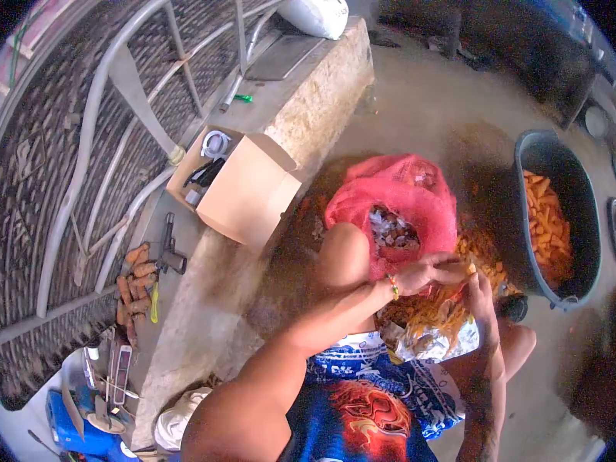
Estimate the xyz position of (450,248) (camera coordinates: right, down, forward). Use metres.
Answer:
(0.439, 0.049, 0.631)

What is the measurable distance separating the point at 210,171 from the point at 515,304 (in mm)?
1319

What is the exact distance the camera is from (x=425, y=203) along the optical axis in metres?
0.645

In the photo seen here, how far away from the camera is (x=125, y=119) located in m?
0.378

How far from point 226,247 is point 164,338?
39.7 centimetres

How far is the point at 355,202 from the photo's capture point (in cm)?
72.2

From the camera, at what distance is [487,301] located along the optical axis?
357 millimetres

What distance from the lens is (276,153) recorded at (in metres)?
0.687

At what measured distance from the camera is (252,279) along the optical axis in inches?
37.04

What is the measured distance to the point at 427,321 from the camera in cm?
70.8

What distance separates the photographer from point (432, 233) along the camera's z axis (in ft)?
2.132

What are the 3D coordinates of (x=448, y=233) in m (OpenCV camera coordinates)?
(0.427, 0.003, 0.624)

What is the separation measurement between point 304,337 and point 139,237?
702 millimetres

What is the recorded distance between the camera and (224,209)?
0.617m

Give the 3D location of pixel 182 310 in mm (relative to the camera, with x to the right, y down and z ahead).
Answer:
(-428, 265, 687)

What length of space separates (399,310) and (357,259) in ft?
1.368
